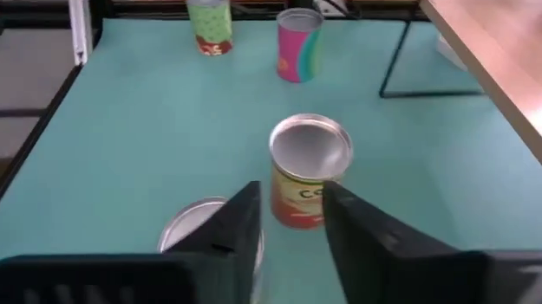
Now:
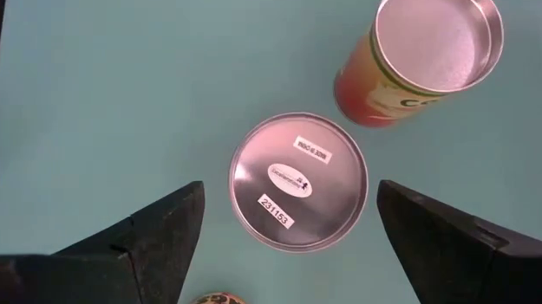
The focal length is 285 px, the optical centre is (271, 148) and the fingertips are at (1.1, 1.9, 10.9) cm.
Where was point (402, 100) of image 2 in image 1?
[299, 191]
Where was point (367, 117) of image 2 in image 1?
[291, 216]
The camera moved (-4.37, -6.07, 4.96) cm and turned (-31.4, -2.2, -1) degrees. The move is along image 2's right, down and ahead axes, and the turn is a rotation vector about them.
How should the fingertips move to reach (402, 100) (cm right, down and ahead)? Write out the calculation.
In image 1: (299, 191)
Lens distortion: small
Without the rotation = (299, 191) rotated by (31.4, 2.2, 1) degrees = (313, 29)
Disparity in x = 313 - 402 = -89 px
Pixels from centre = 313 - 271 = 42 px
Depth = (focal length * move right - pixels from centre * move ahead) / disparity = (285 * (-4.37) - 42 * 4.96) / (-89) = (-1245.45 - 208.32) / (-89) = -1453.77 / (-89) = 16.3 cm
Right of the camera = (x - centre x) * depth / focal length = (402 - 271) * 16.3 / 285 = 7.5 cm
Down from the camera = (y - centre y) * depth / focal length = (100 - 148) * 16.3 / 285 = -2.7 cm
Offset = (right, down, depth) - fingertips = (7.5, -2.7, 16.3) - (1.1, 1.9, 10.9) = (6.4, -4.6, 5.4) cm
Between the fingers? no
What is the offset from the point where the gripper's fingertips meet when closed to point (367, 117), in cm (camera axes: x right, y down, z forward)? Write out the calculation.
In image 1: (291, 216)
Lens distortion: small
Without the rotation = (291, 216) rotated by (31.4, 2.2, 1) degrees = (303, 56)
Disparity in x = 303 - 367 = -64 px
Pixels from centre = 303 - 271 = 32 px
Depth = (focal length * move right - pixels from centre * move ahead) / disparity = (285 * (-4.37) - 32 * 4.96) / (-64) = (-1245.45 - 158.72) / (-64) = -1404.17 / (-64) = 21.9 cm
Right of the camera = (x - centre x) * depth / focal length = (367 - 271) * 21.9 / 285 = 7.4 cm
Down from the camera = (y - centre y) * depth / focal length = (117 - 148) * 21.9 / 285 = -2.4 cm
Offset = (right, down, depth) - fingertips = (7.4, -2.4, 21.9) - (1.1, 1.9, 10.9) = (6.3, -4.3, 11.0) cm
Between the fingers? no
